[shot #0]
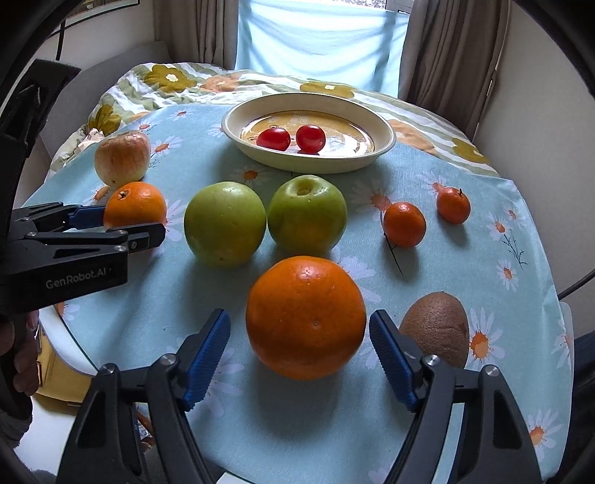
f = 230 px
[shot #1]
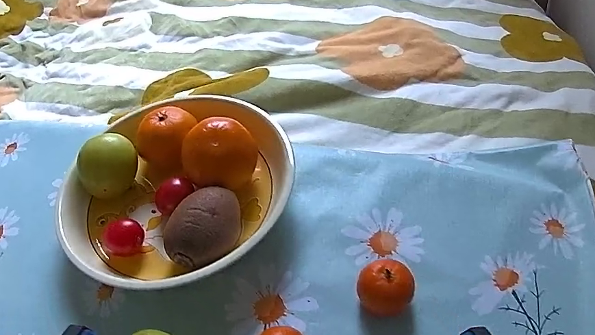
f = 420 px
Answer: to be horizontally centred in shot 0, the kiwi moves left.
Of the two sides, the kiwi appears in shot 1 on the left.
